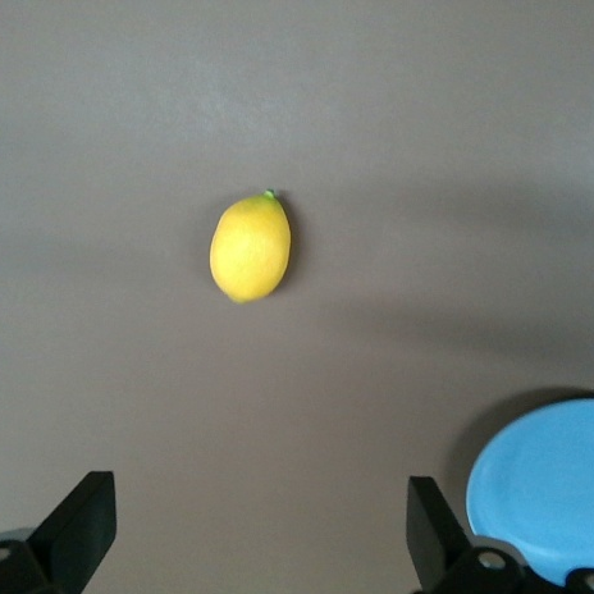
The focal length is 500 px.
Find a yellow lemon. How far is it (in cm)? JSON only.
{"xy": [250, 247], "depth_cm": 37.7}
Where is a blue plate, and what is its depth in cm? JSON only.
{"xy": [586, 487], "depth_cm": 44.4}
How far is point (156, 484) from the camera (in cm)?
52.7
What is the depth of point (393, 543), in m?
0.503
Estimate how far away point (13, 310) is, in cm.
49.1
